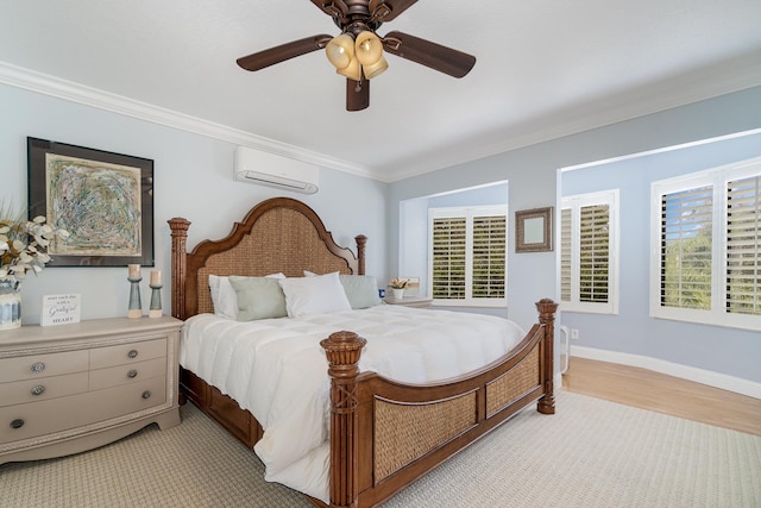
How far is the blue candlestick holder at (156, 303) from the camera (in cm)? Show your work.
Edge pixels: (155, 286), (155, 318)
Real size ≈ 25.2 cm
Apparent size = 318 − 286 = 32 px
Focal length ≈ 340 px
Distance = focal length × real size / apparent size = 340 × 25.2 / 32 = 267.8 cm
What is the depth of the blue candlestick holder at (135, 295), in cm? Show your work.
Edge pixels: (134, 279), (135, 318)
Real size ≈ 30.1 cm
Apparent size = √((135 − 134)² + (318 − 279)²) = 39 px
Distance = focal length × real size / apparent size = 340 × 30.1 / 39 = 262.4 cm
